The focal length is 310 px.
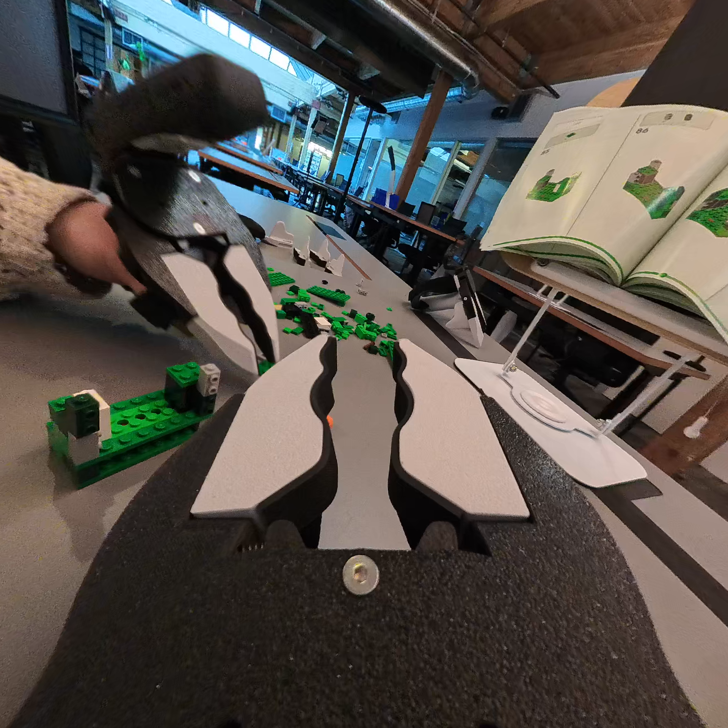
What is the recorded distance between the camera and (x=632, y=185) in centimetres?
29.1

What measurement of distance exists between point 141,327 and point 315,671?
28.9 cm

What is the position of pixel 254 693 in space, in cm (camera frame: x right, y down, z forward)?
(-1.4, 4.1, 3.8)

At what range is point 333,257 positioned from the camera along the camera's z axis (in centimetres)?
91.3

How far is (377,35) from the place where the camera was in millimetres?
4159

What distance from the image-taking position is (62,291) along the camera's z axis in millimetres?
222

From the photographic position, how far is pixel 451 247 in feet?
11.635

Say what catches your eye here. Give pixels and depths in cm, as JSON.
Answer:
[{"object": "open instruction book", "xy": [622, 197], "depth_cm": 29.1}]

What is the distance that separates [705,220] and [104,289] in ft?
1.678

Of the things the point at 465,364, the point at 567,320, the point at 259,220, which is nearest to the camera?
the point at 465,364

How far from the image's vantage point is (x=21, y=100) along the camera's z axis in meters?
0.486

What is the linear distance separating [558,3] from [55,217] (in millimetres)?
5606

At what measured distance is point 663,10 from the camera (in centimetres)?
302.0

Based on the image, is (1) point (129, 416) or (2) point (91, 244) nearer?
(1) point (129, 416)

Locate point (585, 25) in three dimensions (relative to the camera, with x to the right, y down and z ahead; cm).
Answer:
(258.8, -395.2, 356.7)

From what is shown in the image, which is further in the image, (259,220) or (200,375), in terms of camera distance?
(259,220)

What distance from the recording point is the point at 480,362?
0.484 m

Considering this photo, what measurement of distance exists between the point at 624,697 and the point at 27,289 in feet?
1.106
